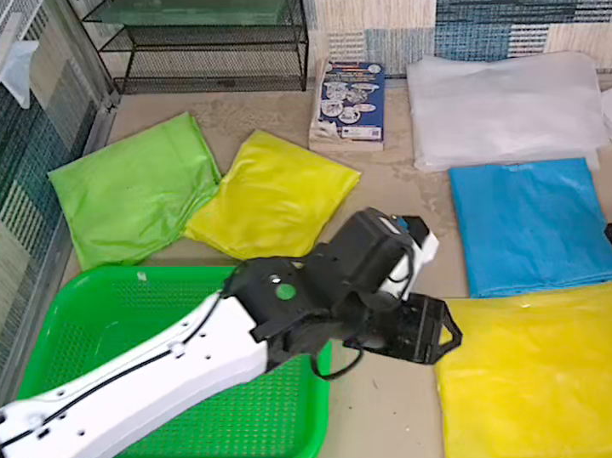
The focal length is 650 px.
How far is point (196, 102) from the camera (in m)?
1.206
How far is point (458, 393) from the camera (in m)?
0.845
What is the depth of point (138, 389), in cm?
45.7
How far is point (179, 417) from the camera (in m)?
0.484
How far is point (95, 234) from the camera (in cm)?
100.6
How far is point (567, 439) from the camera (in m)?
0.819
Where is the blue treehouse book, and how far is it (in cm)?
(351, 96), 117.1 cm
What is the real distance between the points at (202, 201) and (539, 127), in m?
0.565
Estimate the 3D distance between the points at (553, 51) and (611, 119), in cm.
18.5
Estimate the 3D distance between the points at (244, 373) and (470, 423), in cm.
43.2
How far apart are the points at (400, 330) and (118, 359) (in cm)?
27.4
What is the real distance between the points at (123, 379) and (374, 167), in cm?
68.4
